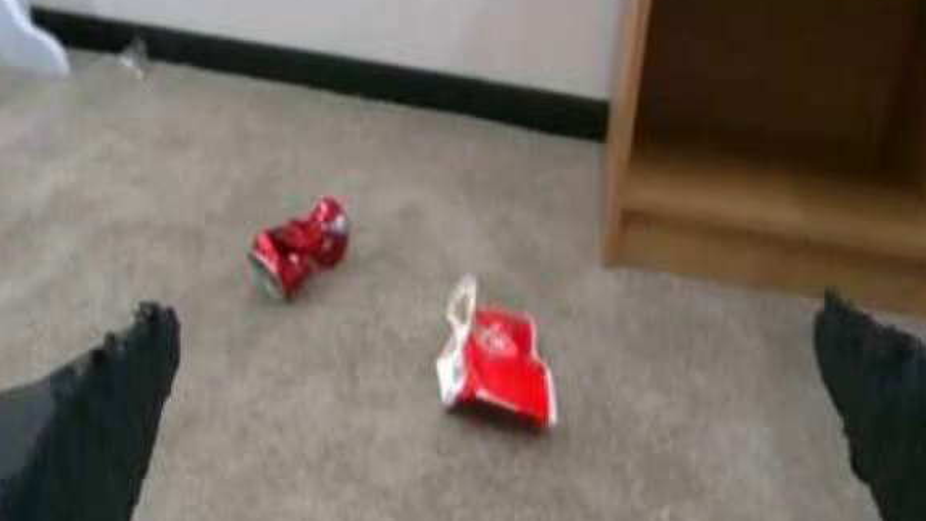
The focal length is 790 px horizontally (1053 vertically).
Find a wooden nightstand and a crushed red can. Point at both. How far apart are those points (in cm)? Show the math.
Wooden nightstand: pixel (857, 81), depth ~ 108.9 cm
Crushed red can: pixel (297, 244), depth ~ 83.2 cm
Difference across the image ~ 76.0 cm
Depth difference = 108.9 - 83.2 = 25.7 cm
Total distance = sqrt(difference across the image**2 + depth difference**2) = sqrt(76.0**2 + 25.7**2) = 80.2 cm
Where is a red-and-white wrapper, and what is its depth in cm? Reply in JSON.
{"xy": [494, 365], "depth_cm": 69.6}
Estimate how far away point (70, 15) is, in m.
1.419
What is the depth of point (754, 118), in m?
1.139
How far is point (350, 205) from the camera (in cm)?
102.2
